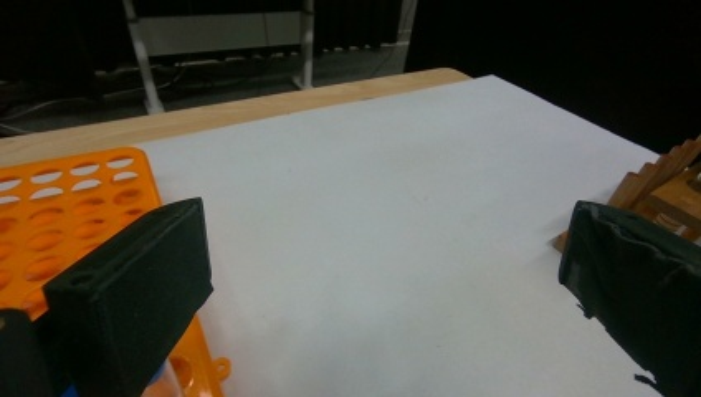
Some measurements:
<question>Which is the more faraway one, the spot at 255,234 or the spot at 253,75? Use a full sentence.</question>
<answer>Between the spot at 255,234 and the spot at 253,75, the object deeper in the scene is the spot at 253,75.</answer>
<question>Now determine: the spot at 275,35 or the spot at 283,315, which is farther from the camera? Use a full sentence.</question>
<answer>Of the spot at 275,35 and the spot at 283,315, the camera is farther from the spot at 275,35.</answer>
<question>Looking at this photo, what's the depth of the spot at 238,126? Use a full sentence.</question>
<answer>The spot at 238,126 appears at a camera distance of 41.3 cm.</answer>
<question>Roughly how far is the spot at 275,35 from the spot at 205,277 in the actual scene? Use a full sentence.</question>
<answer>From the spot at 275,35 to the spot at 205,277 it is 188.1 cm.</answer>
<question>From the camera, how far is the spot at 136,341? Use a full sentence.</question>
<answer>The spot at 136,341 lies at roughly 6.1 cm from the camera.</answer>
